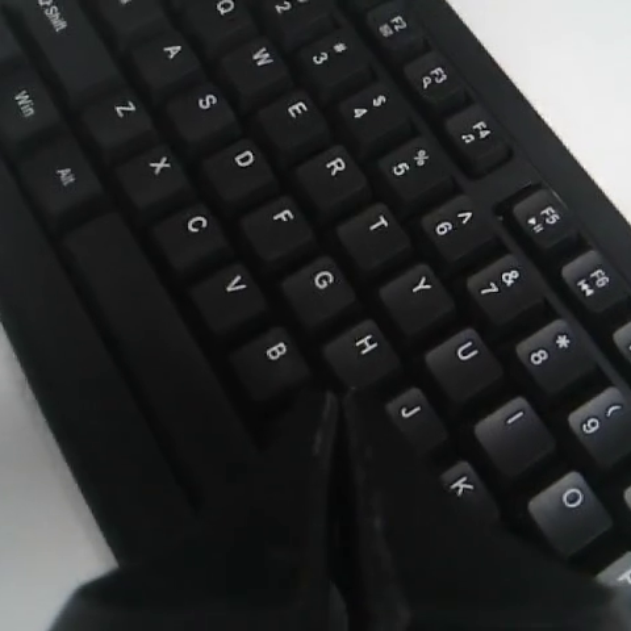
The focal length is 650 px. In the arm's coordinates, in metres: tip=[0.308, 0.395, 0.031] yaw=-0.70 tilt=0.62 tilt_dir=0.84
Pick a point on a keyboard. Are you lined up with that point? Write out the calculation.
Keyboard: pixel (228, 204)
Spot straight below the gripper: (332, 470)
Offset right in the image ≈ -0.026 m
Offset up in the image ≈ 0.062 m
Image right, in the arm's axes = (cos(yaw), sin(yaw)) = (cos(-0.70), sin(-0.70)) = (0.765, -0.644)
Image up, in the arm's axes = (-sin(yaw), cos(yaw)) = (0.644, 0.765)
Move = offset right * image right + offset up * image up = -0.026 * (0.765, -0.644) + 0.062 * (0.644, 0.765) = (0.020, 0.064) m
Target = tip + move = (0.308, 0.395) + (0.020, 0.064) = (0.328, 0.459) m
Distance to move = sqrt(0.020^2 + 0.064^2) = 0.067 m
Lined up (within 0.02 m)? 0.067 >= 0.02, so no
